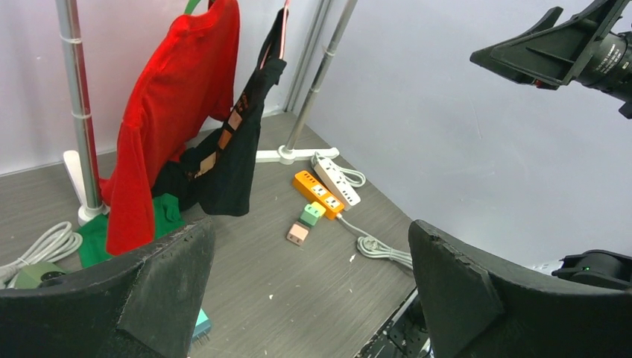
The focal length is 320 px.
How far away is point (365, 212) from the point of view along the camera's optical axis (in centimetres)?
92.1

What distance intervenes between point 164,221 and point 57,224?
0.600ft

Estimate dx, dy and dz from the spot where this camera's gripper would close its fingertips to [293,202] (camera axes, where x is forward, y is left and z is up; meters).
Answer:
(0.704, 0.057, -0.038)

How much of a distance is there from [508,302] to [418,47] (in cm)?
88.0

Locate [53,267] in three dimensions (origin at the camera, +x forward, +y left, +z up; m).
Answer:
(0.522, 0.430, -0.141)

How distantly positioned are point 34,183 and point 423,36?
0.937 meters

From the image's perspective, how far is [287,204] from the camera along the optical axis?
84.0 cm

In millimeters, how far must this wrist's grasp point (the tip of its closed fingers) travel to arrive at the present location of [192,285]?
57

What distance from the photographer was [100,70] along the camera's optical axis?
63.8 centimetres

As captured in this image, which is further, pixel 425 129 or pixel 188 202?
pixel 425 129

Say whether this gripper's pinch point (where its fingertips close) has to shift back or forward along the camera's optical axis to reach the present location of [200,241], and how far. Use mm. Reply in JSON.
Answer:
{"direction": "back", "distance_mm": 21}

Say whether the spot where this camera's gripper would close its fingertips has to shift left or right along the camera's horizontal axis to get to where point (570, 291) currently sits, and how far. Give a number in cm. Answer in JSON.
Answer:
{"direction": "right", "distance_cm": 4.7}

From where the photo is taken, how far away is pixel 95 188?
0.573 meters

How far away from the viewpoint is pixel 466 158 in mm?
846

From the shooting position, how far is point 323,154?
1.021m

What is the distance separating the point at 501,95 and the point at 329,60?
16.17 inches

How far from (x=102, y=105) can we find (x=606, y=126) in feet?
3.426

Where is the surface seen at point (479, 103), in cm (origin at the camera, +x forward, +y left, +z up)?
(78.2, -40.0, 19.0)

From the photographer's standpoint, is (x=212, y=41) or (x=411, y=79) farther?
(x=411, y=79)

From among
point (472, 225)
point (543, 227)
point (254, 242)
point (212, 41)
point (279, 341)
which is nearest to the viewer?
point (212, 41)

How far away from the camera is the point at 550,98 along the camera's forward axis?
68.8 centimetres

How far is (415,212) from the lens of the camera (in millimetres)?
992

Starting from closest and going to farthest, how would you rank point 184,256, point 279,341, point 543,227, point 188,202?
point 184,256 < point 279,341 < point 188,202 < point 543,227

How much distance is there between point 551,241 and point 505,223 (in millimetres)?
104

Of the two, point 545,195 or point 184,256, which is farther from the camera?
point 545,195

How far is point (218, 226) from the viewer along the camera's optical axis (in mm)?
722

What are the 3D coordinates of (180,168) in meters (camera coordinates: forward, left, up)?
(0.723, 0.303, 0.028)
